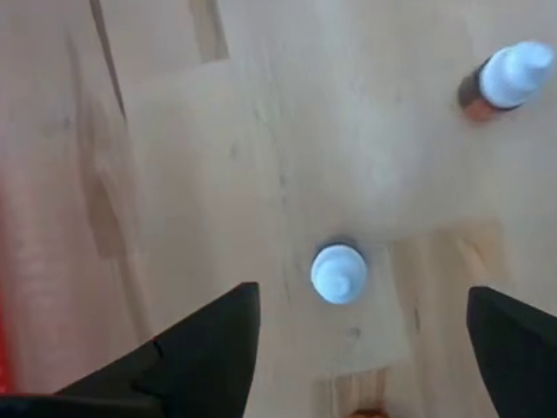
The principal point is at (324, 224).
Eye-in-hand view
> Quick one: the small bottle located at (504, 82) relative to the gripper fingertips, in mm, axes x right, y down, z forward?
(44, -62, 25)
